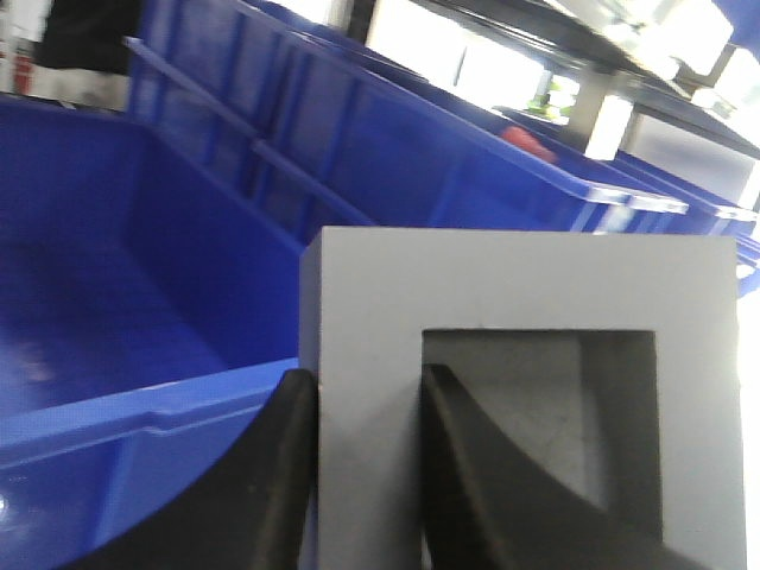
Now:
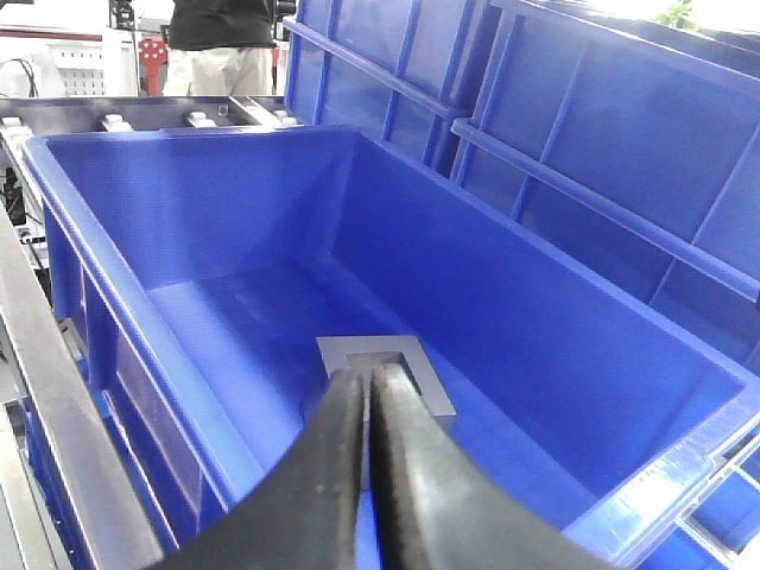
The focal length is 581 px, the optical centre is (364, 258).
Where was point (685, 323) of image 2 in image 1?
hidden
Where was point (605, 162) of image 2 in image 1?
[365, 183]
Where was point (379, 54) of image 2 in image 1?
[207, 80]
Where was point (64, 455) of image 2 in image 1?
out of view
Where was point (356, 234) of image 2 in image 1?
[141, 225]
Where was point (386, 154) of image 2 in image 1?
[170, 151]
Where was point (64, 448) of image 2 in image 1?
out of view
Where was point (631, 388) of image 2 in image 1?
hidden
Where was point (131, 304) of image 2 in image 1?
out of view
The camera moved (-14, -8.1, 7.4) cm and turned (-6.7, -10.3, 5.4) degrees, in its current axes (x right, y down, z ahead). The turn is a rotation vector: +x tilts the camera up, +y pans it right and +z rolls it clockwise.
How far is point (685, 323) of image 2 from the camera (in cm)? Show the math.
Match in image 1: hidden, so can't triangulate
Estimated depth: about 59.4 cm
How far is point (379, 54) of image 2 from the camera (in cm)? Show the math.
Match in image 1: (207, 80)
Lens distortion: small
Corrected for the turn = (207, 80) rotated by (6.7, 10.3, -5.4) degrees = (292, 21)
Disparity in x = 292 - 379 = -87 px
Pixels from centre = 292 - 364 = -72 px
Depth = (focal length * move right - pixels from centre * move ahead) / disparity = (581 * (-14) - (-72) * 7.4) / (-87) = (-8134 - (-532.8)) / (-87) = -7601.2 / (-87) = 87.4 cm
